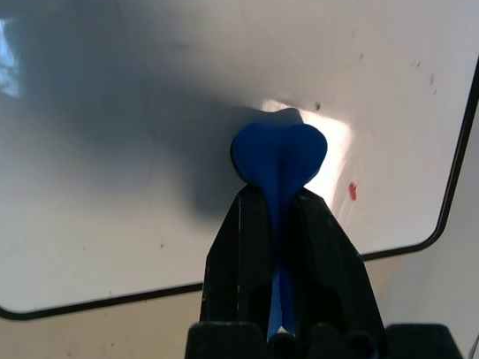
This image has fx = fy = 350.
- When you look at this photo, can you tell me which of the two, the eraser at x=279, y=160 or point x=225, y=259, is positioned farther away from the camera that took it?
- the eraser at x=279, y=160
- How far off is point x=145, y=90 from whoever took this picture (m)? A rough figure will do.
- 0.11 m
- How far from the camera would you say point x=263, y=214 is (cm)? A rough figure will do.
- 10 cm
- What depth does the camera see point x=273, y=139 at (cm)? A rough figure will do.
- 12 cm
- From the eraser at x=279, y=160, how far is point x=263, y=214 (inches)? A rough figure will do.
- 1 in
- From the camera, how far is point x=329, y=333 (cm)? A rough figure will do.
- 6 cm
